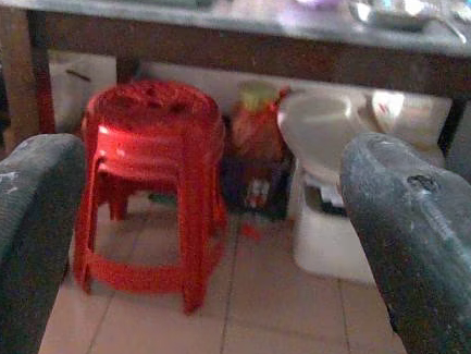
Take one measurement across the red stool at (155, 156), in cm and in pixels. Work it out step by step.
Real size ~ 45.2 cm
Edge pixels: (145, 291), (161, 81)
Size in the image = sqrt((161 - 145)**2 + (291 - 81)**2) = 211 px
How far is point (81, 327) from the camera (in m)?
0.964
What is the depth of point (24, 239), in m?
0.065
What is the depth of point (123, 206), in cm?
121.0
